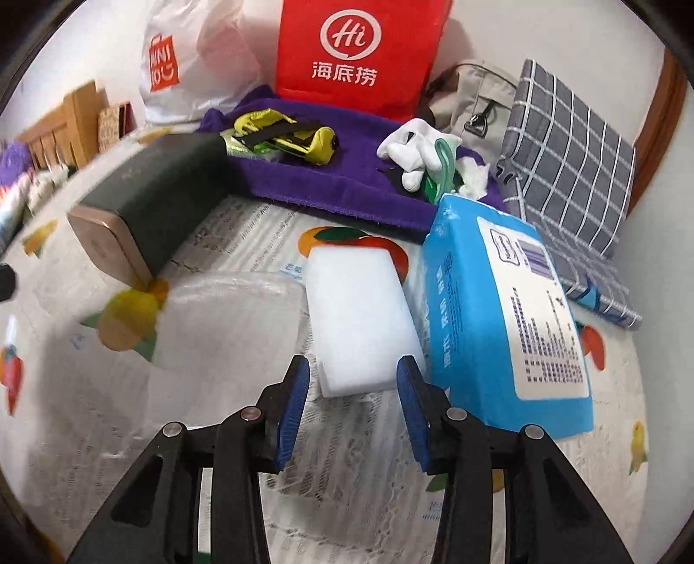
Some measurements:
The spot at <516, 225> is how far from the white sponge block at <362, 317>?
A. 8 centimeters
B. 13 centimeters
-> B.
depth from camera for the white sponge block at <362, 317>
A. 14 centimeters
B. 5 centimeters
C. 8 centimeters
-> A.
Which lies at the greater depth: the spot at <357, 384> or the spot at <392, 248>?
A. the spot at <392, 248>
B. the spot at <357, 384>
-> A.
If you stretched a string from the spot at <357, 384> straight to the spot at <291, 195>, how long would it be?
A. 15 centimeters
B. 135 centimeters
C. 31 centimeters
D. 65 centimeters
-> A.
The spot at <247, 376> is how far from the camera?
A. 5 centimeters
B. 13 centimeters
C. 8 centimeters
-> B.
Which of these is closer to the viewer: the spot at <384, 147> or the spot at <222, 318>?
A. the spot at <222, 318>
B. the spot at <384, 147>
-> A.
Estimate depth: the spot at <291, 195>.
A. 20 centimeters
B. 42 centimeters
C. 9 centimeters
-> A.
